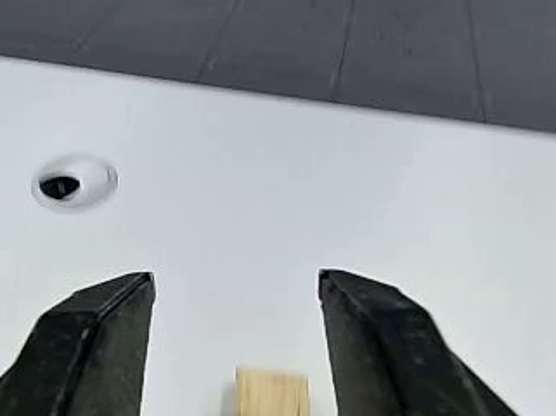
(1) How far does the camera sit from point (x=215, y=198) in inches? Return JSON.
Solution: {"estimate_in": 14.5}
(2) Give the depth of point (x=245, y=193) relative to the camera. Answer in inches. Return JSON.
Solution: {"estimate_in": 14.7}
(3) Check if point (x=9, y=397) is closer to camera than point (x=108, y=248). Return JSON.
Solution: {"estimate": true}
